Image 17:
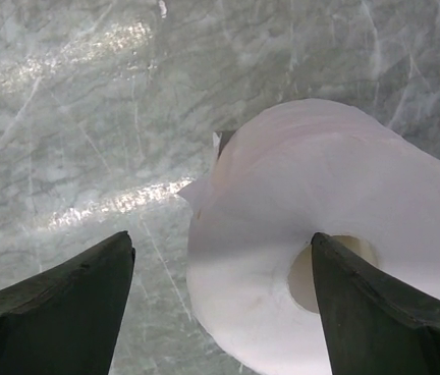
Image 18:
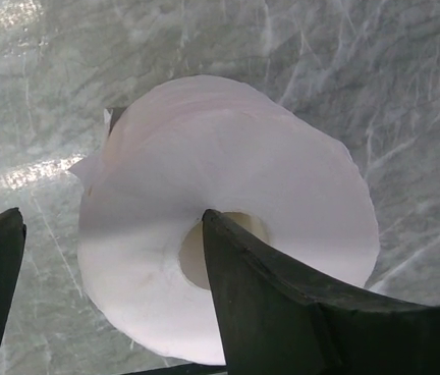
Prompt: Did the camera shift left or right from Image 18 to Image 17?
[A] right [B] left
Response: B

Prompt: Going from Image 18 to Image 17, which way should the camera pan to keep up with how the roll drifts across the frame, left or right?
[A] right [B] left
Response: A

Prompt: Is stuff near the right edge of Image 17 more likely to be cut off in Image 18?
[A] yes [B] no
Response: B

